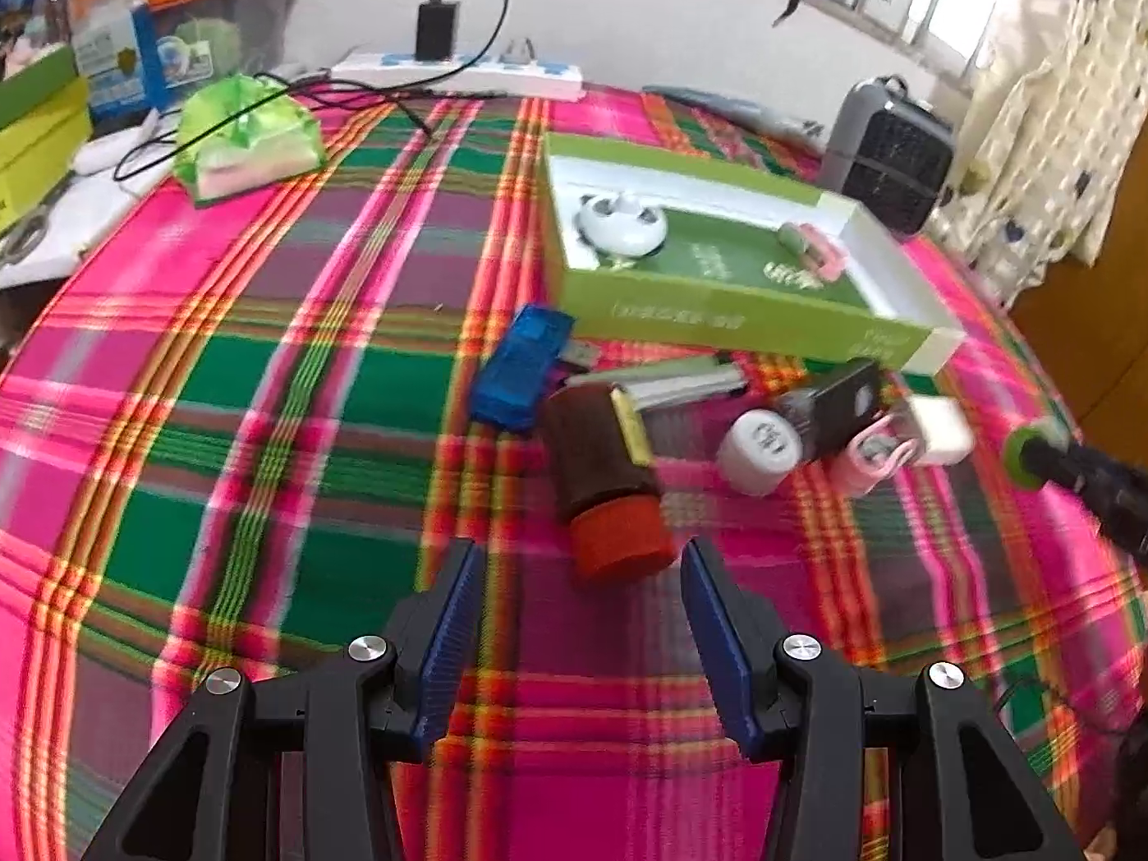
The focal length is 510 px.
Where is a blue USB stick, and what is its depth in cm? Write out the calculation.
Pixel: (520, 367)
Edge pixels: (491, 355), (551, 381)
Size in the image = √((551 - 491)² + (381 - 355)²) = 65 px
Physical size ≈ 2.3 cm
Distance = focal length · physical size / size in the image = 510 · 2.3 / 65 = 18.0 cm
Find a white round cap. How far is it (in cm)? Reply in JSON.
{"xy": [762, 445], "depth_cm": 16.8}
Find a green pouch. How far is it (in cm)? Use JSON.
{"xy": [249, 137], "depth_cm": 21.6}
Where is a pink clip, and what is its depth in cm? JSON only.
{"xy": [873, 458], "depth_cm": 18.2}
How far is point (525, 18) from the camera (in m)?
0.51
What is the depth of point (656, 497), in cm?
14.0
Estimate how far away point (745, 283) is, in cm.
26.0
